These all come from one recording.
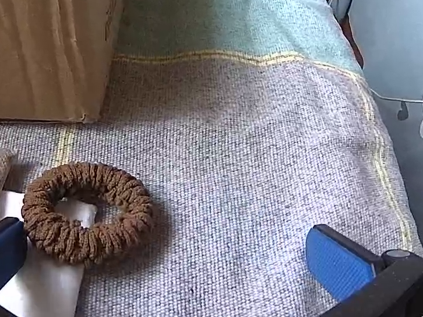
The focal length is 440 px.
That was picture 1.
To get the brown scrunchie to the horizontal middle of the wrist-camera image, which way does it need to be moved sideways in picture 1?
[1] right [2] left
1
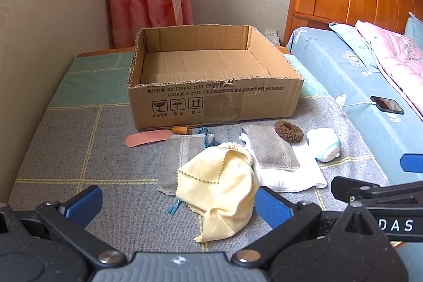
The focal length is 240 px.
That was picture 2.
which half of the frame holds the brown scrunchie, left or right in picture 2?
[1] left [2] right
2
